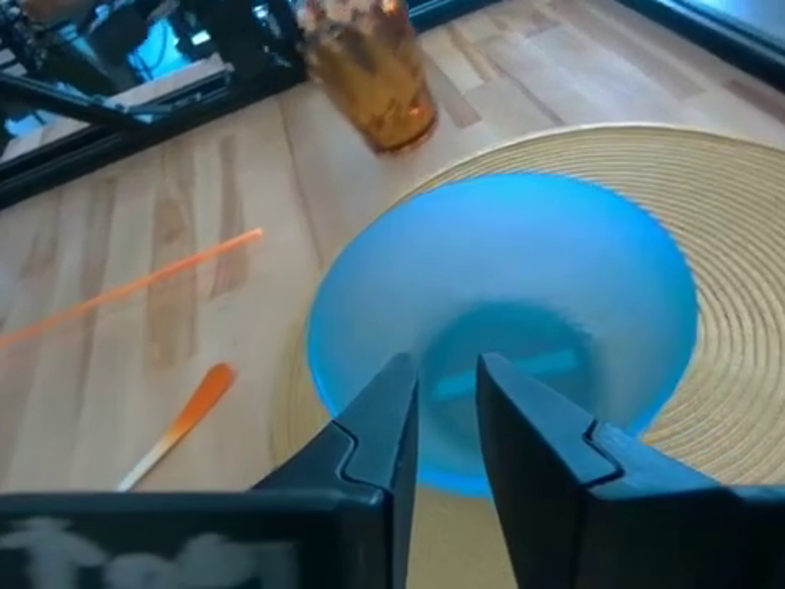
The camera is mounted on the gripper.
How far do the arm's fingertips sit from the blue bowl seen at <507, 329>?
The gap is 20.5 cm.
